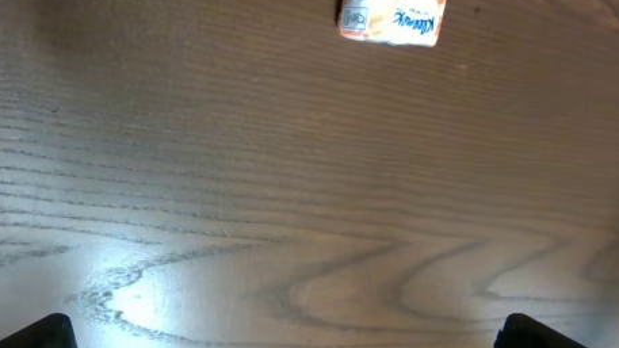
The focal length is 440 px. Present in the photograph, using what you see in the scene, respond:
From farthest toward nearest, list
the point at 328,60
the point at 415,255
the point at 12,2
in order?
the point at 415,255, the point at 328,60, the point at 12,2

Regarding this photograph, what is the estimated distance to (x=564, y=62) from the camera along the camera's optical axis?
0.355 meters

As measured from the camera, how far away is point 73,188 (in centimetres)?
21.6

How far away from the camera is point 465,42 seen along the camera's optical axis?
0.304 meters

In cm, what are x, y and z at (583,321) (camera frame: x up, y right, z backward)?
(-16.3, 30.1, -49.8)

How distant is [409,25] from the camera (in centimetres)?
23.7

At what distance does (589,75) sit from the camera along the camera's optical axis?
37.4cm

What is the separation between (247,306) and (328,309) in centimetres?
6.5

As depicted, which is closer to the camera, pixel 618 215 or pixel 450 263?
pixel 450 263

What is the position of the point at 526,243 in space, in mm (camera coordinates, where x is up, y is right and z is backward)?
(-62, 193, -404)

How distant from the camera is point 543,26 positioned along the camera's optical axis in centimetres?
33.3

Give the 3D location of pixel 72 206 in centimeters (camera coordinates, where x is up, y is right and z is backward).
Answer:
(-1.7, -12.2, -21.8)

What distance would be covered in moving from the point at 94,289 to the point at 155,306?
1.47 inches

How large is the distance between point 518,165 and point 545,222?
0.258 ft

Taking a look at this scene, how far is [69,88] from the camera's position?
0.202m

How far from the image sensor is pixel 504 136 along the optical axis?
349 mm

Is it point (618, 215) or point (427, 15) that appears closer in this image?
point (427, 15)

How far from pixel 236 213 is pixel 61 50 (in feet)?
0.412

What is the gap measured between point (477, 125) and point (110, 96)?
252 millimetres

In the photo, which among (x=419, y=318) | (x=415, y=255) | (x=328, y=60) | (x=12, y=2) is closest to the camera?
(x=12, y=2)

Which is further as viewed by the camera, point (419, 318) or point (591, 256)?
point (591, 256)

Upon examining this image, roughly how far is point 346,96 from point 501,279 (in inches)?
9.71

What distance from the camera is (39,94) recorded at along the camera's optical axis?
19.6cm
